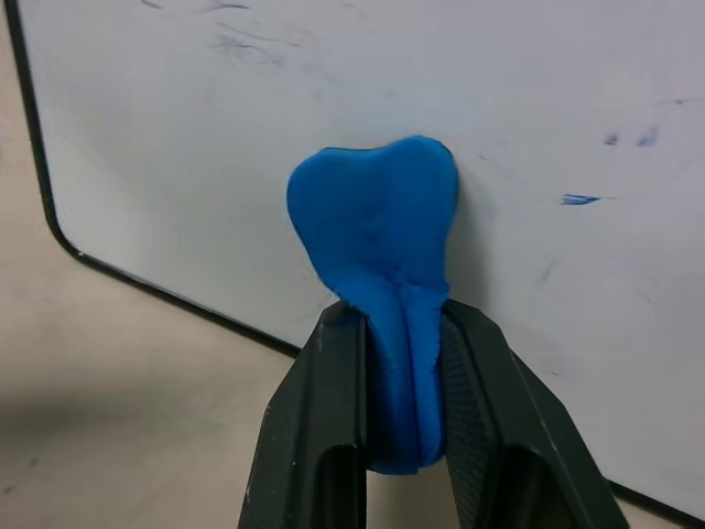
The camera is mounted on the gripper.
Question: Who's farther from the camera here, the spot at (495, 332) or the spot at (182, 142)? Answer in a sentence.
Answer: For the spot at (495, 332) versus the spot at (182, 142), the deeper object is the spot at (182, 142).

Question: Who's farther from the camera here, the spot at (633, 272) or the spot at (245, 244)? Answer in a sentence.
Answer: For the spot at (633, 272) versus the spot at (245, 244), the deeper object is the spot at (245, 244).

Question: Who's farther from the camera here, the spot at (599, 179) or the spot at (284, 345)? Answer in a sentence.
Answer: For the spot at (599, 179) versus the spot at (284, 345), the deeper object is the spot at (284, 345).

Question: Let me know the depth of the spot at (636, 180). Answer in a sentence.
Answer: Along the camera's viewing axis, the spot at (636, 180) is 3 inches out.

